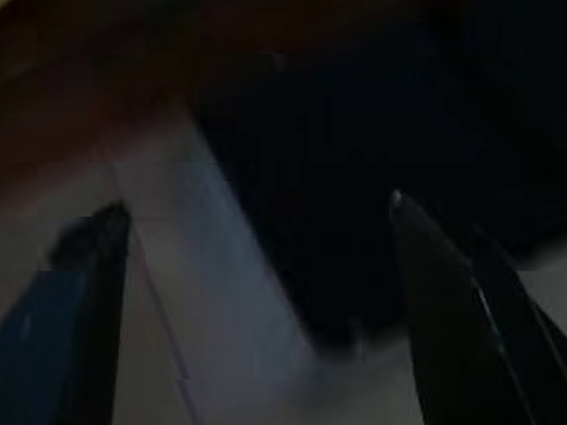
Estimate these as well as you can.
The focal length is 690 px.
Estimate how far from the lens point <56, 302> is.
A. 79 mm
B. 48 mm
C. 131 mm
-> A. 79 mm
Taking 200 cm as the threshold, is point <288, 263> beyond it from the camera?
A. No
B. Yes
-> A. No
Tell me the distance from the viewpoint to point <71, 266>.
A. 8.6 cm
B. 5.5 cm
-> A. 8.6 cm
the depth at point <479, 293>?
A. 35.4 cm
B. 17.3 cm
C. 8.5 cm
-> C. 8.5 cm
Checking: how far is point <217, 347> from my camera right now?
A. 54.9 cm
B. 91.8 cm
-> B. 91.8 cm
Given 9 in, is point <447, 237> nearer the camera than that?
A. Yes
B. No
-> A. Yes
